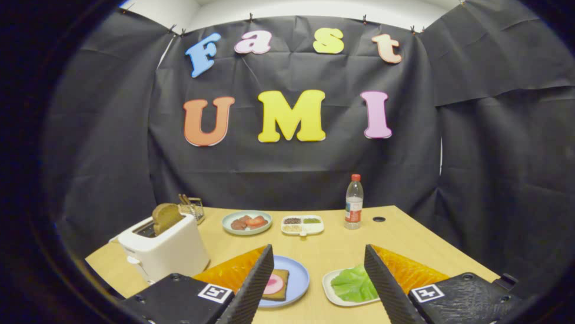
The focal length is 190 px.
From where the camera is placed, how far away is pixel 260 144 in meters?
0.992

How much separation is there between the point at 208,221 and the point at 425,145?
1.214 metres

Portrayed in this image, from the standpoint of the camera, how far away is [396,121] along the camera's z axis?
92.6 cm

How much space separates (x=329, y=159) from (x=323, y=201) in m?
0.257

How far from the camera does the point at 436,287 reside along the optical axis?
4.6 centimetres

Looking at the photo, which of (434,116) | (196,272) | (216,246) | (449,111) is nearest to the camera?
(196,272)

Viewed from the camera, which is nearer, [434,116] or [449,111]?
[449,111]

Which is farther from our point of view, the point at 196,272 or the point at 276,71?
the point at 276,71

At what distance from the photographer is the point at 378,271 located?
3.64 inches

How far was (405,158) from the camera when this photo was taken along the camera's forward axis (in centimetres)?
93.0

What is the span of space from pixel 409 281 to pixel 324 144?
93.7cm

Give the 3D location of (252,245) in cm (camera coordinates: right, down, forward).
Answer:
(-12.4, 30.2, 55.0)

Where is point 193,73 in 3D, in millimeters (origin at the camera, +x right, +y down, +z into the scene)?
(-642, -634, 984)

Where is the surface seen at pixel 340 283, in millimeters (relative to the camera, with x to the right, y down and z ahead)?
(100, 312, 326)

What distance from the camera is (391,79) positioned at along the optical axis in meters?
0.900

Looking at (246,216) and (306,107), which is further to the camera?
(306,107)

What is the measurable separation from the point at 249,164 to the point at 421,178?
984 mm

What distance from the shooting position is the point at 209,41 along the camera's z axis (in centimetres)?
96.6

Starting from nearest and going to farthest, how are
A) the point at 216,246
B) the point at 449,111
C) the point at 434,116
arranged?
1. the point at 216,246
2. the point at 449,111
3. the point at 434,116

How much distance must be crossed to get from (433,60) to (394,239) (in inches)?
49.02

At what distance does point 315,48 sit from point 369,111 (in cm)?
55.6

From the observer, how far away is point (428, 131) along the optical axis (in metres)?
0.864

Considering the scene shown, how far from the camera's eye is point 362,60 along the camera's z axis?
920mm
